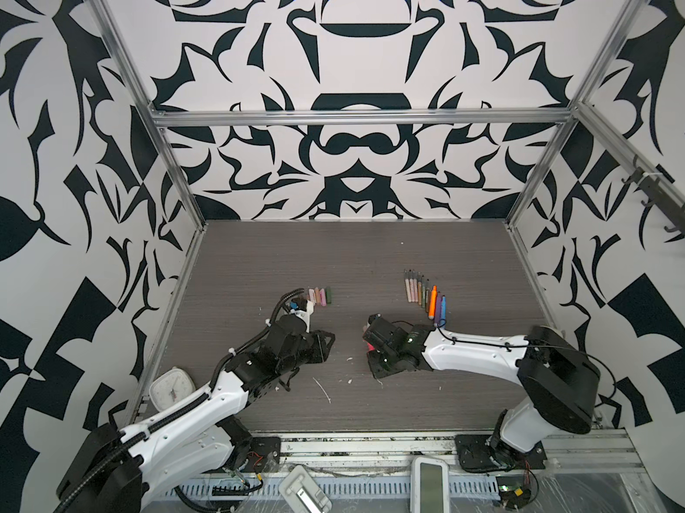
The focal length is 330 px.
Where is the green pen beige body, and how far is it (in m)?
(407, 274), 1.079 m
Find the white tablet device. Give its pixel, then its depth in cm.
(430, 476), 68.8 cm
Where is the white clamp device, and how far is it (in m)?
(298, 483), 0.699 m
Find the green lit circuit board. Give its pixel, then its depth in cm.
(514, 492), 71.1 cm
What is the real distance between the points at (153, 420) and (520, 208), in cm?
124.0
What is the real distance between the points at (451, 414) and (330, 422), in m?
0.300
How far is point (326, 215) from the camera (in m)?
1.248
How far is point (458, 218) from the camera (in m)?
1.274
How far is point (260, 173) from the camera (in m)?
1.123
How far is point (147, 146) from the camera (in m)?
0.989
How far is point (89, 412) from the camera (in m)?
0.728
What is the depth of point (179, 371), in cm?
83.3
